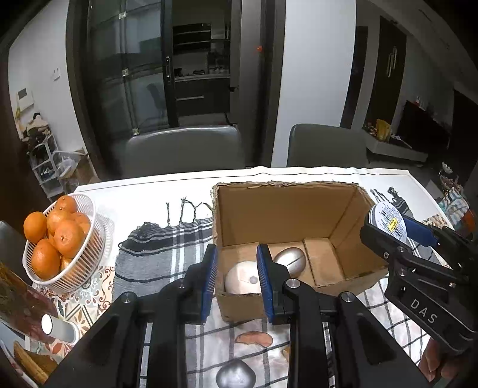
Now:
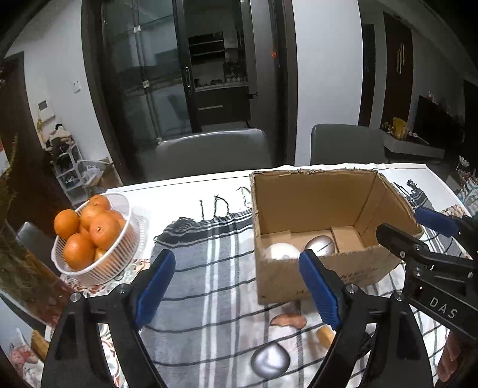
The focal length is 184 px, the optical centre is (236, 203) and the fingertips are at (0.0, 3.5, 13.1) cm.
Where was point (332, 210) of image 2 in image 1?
[306, 222]
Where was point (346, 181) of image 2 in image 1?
[324, 193]
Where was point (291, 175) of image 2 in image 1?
[261, 187]
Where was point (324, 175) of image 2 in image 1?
[299, 188]
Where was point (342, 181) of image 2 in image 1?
[319, 193]
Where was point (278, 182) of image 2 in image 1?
[246, 194]
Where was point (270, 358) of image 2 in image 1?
[235, 375]
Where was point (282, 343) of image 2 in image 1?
[247, 360]
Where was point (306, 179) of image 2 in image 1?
[278, 191]
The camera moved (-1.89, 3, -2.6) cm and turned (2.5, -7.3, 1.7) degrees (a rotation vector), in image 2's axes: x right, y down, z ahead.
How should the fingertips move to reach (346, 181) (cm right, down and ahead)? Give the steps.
Match in image 1: (324, 193)
Lens distortion: too large to triangulate
Depth ≈ 26.4 cm
Right of the camera ≈ 18.1 cm
Down from the camera ≈ -3.6 cm
Offset = (right, down, depth) − fingertips = (18.1, -3.6, 26.4) − (0.0, 3.5, 13.1) = (18.1, -7.1, 13.3) cm
If I closed now, would that point be between the fingertips? no
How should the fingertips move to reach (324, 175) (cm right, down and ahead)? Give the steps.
Match in image 1: (299, 188)
Lens distortion: too large to triangulate
Depth ≈ 25.9 cm
Right of the camera ≈ 13.5 cm
Down from the camera ≈ -4.3 cm
Offset = (right, down, depth) − fingertips = (13.5, -4.3, 25.9) − (0.0, 3.5, 13.1) = (13.5, -7.8, 12.8) cm
If I closed now, would that point be between the fingertips? no
